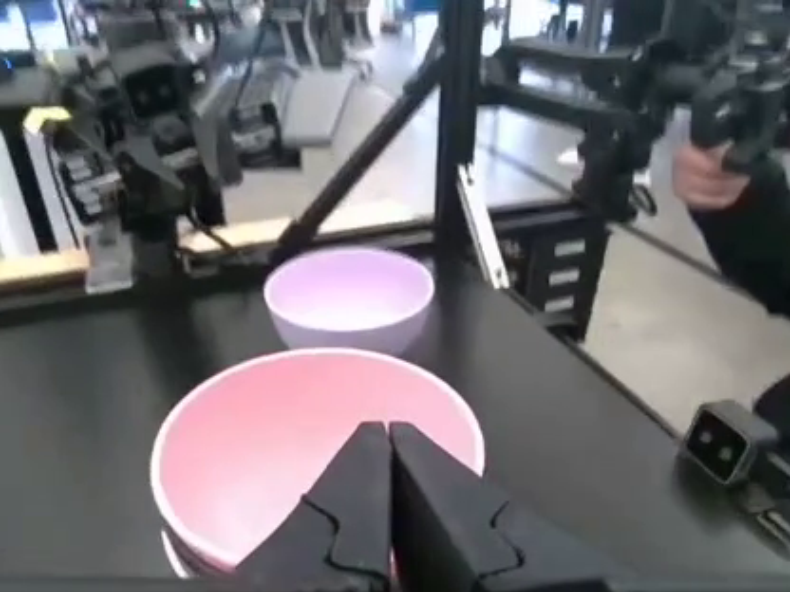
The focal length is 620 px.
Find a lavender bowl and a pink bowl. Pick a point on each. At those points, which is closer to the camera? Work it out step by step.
Lavender bowl: at (350, 293), depth ≈ 61.1 cm
Pink bowl: at (253, 435), depth ≈ 32.5 cm
Comparison: 32.5 < 61.1
Closer: pink bowl
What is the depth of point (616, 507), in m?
0.426
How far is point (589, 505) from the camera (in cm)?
42.9
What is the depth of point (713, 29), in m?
0.664
